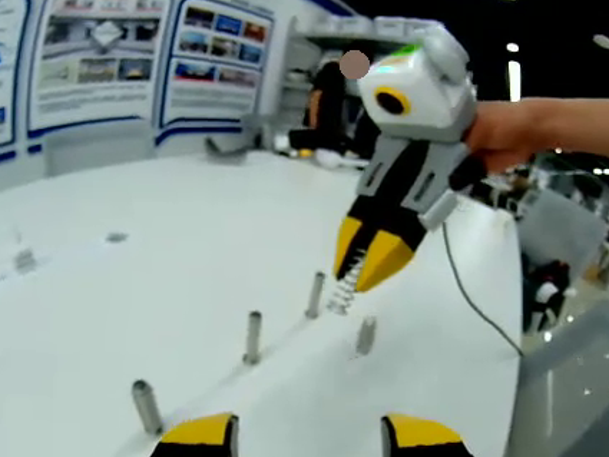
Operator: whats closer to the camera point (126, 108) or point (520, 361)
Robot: Point (520, 361).
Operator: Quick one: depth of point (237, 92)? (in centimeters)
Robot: ~246.0 cm.
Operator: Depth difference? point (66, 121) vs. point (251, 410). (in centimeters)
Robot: ~122.4 cm.
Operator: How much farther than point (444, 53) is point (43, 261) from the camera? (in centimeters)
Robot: ~17.4 cm.
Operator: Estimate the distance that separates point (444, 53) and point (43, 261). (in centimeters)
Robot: ~53.4 cm.
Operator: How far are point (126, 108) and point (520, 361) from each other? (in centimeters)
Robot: ~236.8 cm.
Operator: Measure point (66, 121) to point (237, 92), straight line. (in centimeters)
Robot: ~145.3 cm.
